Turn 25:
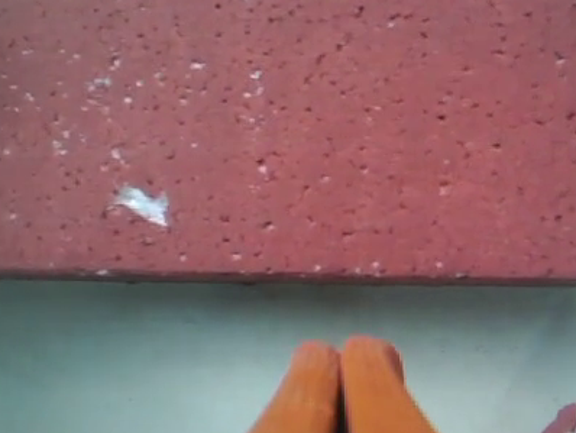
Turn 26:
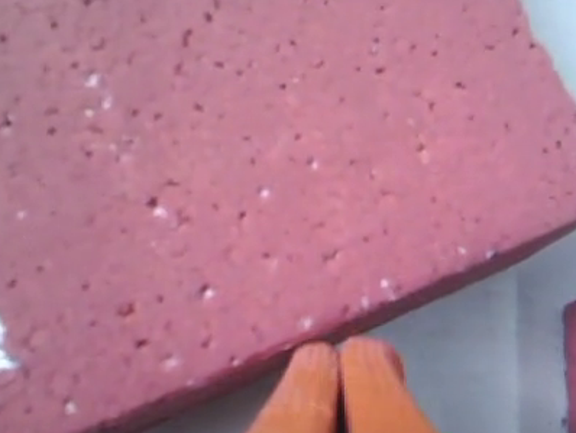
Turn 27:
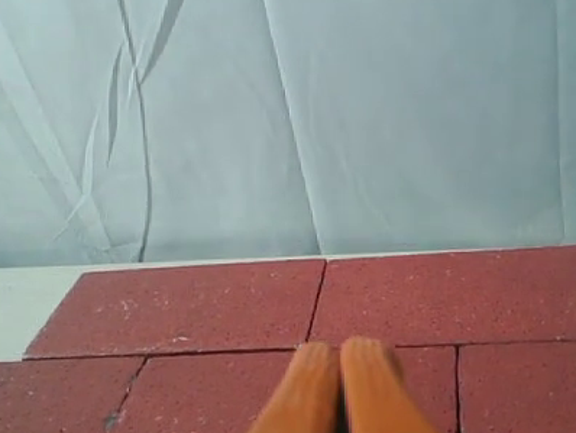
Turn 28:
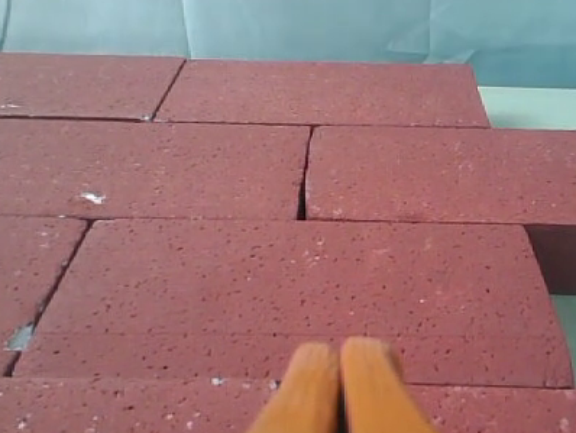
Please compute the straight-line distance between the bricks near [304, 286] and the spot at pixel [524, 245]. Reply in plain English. The distance is about 12.0 cm.
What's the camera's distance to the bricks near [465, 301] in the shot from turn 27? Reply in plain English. The bricks near [465, 301] in the shot from turn 27 sits about 54.8 cm away.
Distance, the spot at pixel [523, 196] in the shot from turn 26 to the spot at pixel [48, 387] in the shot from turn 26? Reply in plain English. Looks like 9.0 cm.
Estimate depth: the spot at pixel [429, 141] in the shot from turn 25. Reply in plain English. Around 18.3 cm.
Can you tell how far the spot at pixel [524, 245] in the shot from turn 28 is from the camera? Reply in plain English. Depth: 37.1 cm.
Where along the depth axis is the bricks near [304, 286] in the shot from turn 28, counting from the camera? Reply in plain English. Looks like 35.0 cm.
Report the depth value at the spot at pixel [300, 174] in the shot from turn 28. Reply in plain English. The depth is 44.1 cm.
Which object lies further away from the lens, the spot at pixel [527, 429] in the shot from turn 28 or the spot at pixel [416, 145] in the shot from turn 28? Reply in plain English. The spot at pixel [416, 145] in the shot from turn 28 is further away.
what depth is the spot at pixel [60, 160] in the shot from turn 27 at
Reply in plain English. It's about 76.9 cm away.
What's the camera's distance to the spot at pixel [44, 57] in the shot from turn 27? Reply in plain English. 70.5 cm.
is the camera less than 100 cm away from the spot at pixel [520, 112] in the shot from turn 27 yes
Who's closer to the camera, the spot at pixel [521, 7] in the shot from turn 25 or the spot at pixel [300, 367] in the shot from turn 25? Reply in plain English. The spot at pixel [300, 367] in the shot from turn 25 is nearer the lens.
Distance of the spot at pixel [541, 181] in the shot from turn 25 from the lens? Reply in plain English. The camera is 17.4 cm from the spot at pixel [541, 181] in the shot from turn 25.
